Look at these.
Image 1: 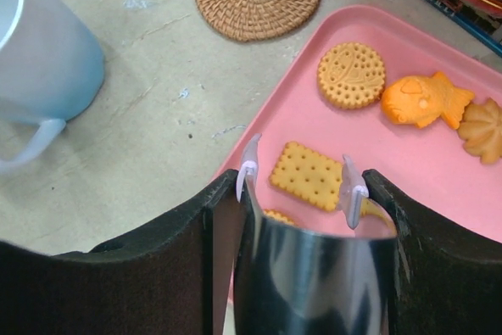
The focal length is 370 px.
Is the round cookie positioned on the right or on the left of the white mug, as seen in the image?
right
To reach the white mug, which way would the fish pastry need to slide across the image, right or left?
left
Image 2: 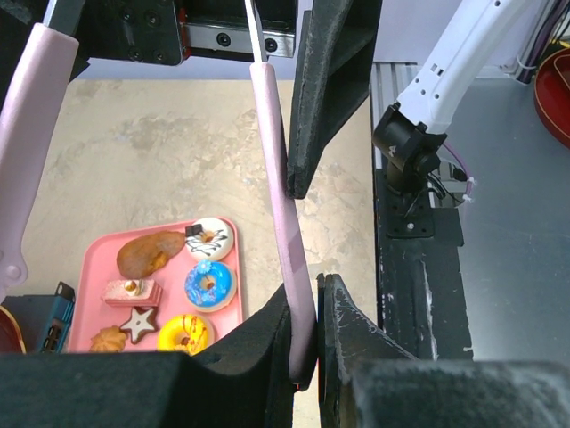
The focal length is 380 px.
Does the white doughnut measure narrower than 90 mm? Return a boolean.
true
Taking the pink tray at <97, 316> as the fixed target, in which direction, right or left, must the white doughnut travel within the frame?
left
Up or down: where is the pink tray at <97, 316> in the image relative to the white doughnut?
down
